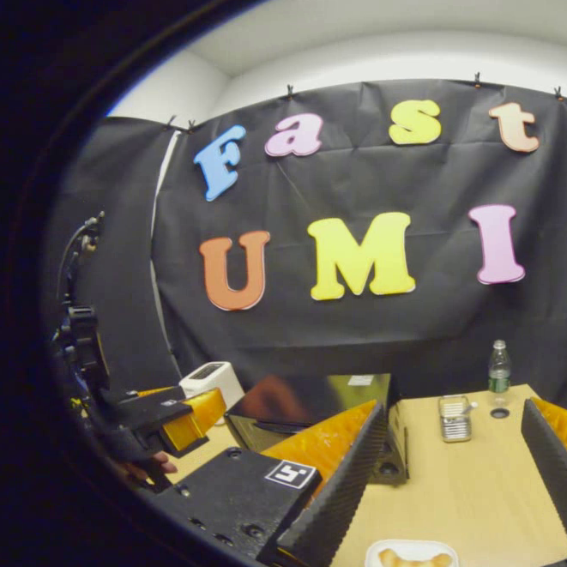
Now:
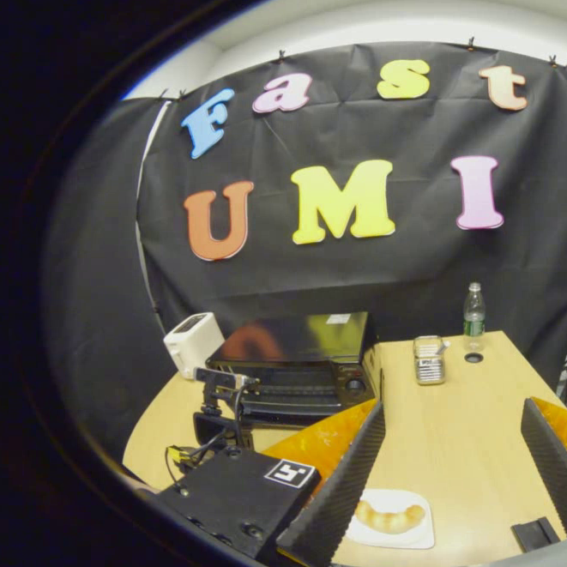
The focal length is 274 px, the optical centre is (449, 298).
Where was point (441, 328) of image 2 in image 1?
[466, 387]
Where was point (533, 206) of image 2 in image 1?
[554, 255]
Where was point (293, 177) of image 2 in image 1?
[310, 230]
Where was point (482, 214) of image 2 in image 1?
[503, 268]
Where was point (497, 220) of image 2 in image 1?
[519, 273]
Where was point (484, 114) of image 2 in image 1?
[497, 158]
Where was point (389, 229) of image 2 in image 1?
[410, 286]
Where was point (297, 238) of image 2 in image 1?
[315, 293]
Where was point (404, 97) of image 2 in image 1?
[417, 142]
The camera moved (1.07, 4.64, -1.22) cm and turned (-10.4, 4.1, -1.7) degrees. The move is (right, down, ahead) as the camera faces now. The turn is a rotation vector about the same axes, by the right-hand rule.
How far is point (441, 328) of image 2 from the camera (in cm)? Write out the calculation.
In image 1: (466, 387)
Lens distortion: too large to triangulate
Depth ≈ 101.2 cm
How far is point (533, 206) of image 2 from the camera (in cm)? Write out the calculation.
In image 1: (554, 255)
Lens distortion: too large to triangulate
Depth ≈ 96.6 cm
